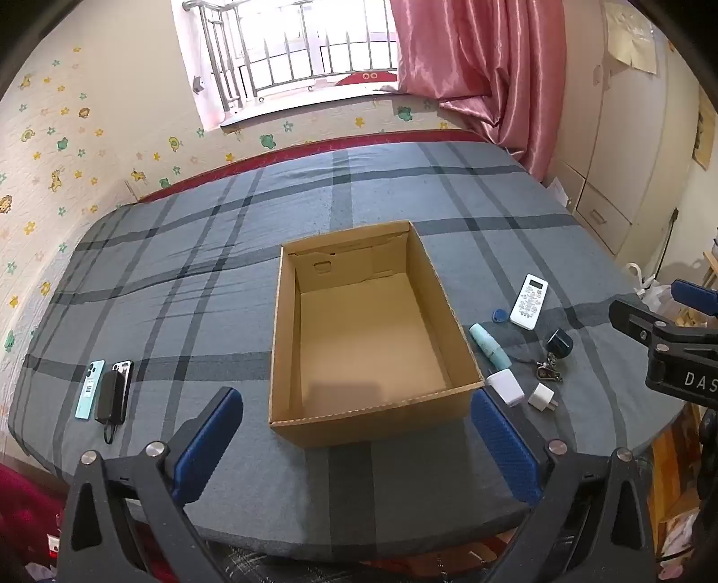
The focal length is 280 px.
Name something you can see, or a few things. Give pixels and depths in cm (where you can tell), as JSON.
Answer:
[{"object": "cardboard box", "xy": [287, 341], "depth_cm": 34.9}, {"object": "black power bank", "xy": [112, 397]}]

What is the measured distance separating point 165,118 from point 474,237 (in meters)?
1.578

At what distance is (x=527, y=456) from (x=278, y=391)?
268mm

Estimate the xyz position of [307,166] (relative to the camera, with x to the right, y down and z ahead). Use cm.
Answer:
(-16.3, -50.5, 86.7)

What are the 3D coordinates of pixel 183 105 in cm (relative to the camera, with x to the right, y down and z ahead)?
(-87.3, -105.0, 91.0)

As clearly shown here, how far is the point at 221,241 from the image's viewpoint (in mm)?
680

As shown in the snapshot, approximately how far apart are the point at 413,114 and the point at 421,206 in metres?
0.856

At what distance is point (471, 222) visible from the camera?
59.1cm

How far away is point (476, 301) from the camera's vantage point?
0.447 meters

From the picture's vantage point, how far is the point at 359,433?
294mm

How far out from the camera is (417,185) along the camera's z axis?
2.358 ft

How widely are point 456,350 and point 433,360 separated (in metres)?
0.078

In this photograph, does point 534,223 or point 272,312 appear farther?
point 534,223

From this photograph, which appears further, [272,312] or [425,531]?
[272,312]

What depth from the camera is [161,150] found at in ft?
3.513

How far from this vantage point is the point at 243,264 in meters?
0.604

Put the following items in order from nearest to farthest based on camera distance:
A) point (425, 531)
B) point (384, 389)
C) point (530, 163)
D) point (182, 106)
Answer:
point (425, 531) < point (384, 389) < point (182, 106) < point (530, 163)

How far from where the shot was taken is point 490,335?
1.261 ft
